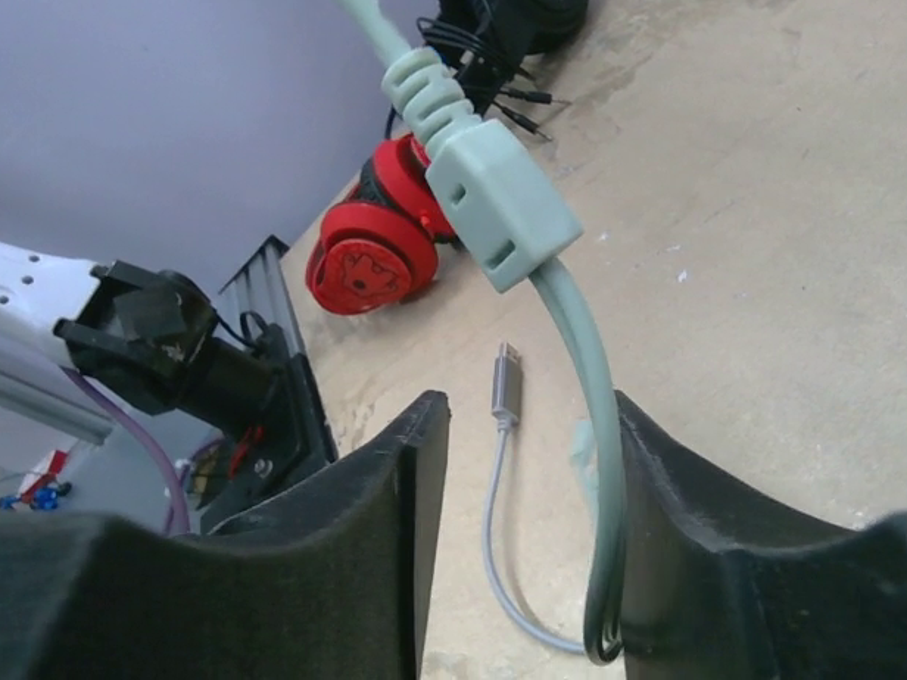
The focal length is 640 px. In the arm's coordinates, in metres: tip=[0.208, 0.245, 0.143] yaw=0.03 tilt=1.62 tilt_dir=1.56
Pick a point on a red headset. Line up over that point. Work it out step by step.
Red headset: at (385, 227)
Spot straight below the gripper: (754, 581)
Error right in the image ≈ -0.163 m
Error up in the image ≈ 0.253 m
Image right, in the arm's axes = (cos(yaw), sin(yaw)) = (cos(0.03), sin(0.03)) = (1.000, 0.030)
Image up, in the arm's axes = (-sin(yaw), cos(yaw)) = (-0.030, 1.000)
Move = error right × image right + error up × image up = -0.163 × (1.000, 0.030) + 0.253 × (-0.030, 1.000) = (-0.171, 0.248) m
Goal = tip + move = (0.208, 0.245) + (-0.171, 0.248) = (0.037, 0.493) m
Distance to move = √((-0.171)² + 0.248²) = 0.301 m
Lined up already (within 0.02 m)? 0.301 ≥ 0.02, so no
